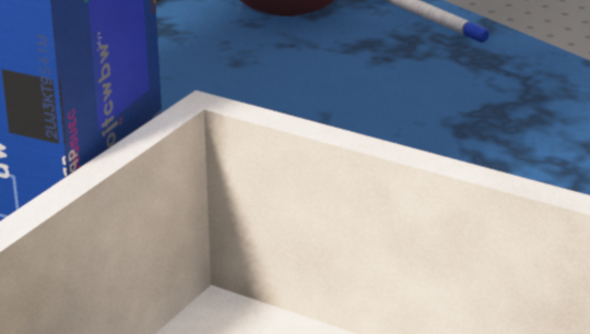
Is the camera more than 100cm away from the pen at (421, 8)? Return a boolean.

False

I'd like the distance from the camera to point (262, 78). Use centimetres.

67.1cm

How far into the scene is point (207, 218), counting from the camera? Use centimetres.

49.7cm

